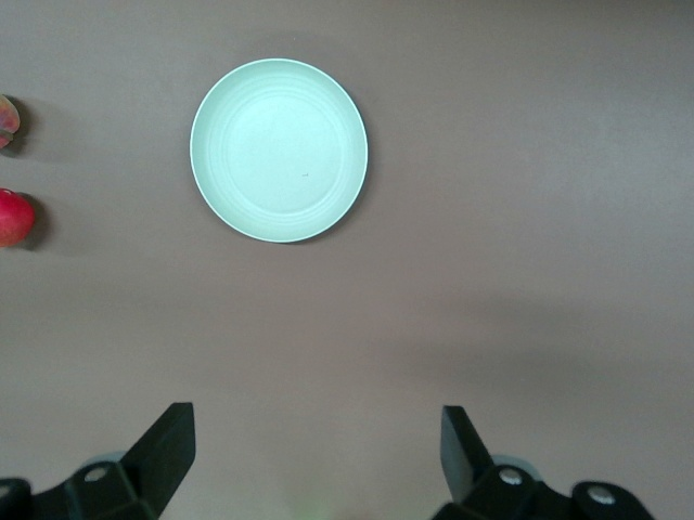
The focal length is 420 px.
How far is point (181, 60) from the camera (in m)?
0.541
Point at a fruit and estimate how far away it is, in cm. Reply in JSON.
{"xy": [15, 210], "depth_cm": 54.5}
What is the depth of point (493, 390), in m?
0.608
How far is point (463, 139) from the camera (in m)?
0.543
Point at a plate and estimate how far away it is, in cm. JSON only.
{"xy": [280, 148], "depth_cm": 55.3}
